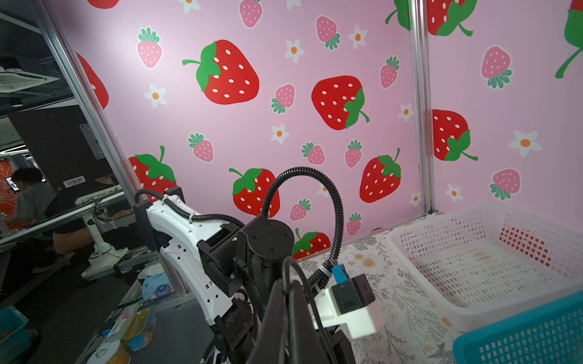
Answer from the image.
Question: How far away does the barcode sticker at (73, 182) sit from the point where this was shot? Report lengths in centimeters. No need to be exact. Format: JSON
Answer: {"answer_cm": 80}

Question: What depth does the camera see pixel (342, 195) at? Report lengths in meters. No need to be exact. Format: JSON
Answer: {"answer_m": 0.78}

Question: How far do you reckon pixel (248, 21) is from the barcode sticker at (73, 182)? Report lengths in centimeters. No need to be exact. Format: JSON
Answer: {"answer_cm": 88}

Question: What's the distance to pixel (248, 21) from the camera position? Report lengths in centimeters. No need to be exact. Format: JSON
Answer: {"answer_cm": 60}

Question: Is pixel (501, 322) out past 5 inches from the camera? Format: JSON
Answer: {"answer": true}

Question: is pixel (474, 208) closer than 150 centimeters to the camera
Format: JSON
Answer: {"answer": true}

